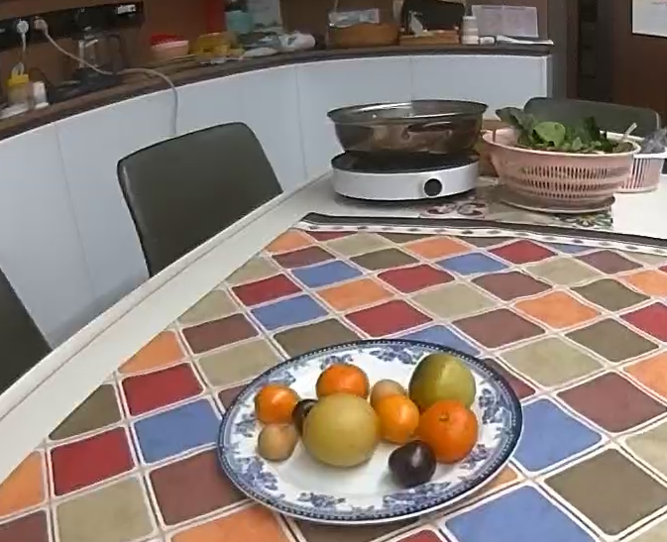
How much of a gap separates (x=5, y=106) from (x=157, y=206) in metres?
0.77

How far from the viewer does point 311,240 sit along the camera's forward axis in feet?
2.80

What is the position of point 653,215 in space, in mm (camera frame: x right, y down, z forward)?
(499, -111, 881)

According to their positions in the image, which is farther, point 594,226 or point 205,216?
point 205,216

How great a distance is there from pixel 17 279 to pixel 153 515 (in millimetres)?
934

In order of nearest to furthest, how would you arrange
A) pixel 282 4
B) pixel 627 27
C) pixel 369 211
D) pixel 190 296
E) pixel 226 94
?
pixel 190 296
pixel 369 211
pixel 226 94
pixel 627 27
pixel 282 4

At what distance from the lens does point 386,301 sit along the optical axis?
2.085ft

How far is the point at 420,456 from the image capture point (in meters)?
0.36

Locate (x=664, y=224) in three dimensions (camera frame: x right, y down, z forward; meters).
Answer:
(0.493, -0.093, 0.835)

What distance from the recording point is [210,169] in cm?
115.4

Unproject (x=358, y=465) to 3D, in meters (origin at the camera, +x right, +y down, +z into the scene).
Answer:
(0.016, 0.128, 0.391)

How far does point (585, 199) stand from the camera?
85.5 centimetres

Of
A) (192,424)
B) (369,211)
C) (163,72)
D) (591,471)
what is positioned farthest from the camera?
(163,72)

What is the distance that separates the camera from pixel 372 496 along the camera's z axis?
35.6 centimetres

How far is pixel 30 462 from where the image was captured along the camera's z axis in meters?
0.44

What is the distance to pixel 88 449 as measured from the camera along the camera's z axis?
450mm

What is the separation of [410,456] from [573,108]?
1.31 meters

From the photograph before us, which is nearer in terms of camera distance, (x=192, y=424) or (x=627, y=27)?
(x=192, y=424)

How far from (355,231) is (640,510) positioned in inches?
23.83

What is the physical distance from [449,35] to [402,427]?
1977 mm

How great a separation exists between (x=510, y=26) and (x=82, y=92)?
1.47 meters

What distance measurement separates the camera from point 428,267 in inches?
28.16

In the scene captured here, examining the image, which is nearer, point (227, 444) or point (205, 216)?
point (227, 444)
